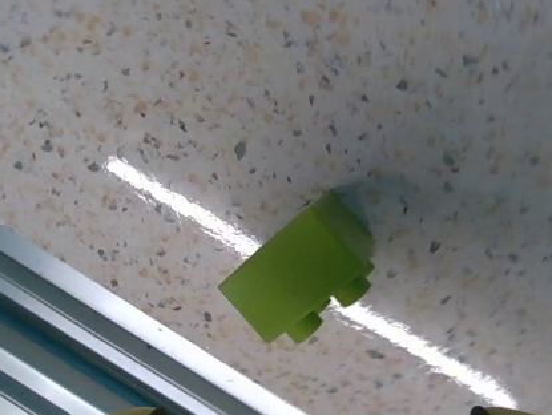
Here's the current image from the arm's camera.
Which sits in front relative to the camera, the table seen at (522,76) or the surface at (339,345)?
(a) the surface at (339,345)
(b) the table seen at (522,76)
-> (b) the table seen at (522,76)
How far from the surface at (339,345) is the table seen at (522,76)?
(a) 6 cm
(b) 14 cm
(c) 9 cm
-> (c) 9 cm
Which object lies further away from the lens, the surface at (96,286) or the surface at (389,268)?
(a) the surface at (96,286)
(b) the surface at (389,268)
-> (a) the surface at (96,286)
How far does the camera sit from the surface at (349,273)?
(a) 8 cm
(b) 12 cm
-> (b) 12 cm
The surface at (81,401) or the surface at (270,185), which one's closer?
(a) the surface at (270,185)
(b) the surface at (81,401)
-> (a) the surface at (270,185)
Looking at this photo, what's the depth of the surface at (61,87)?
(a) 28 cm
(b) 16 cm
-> (b) 16 cm
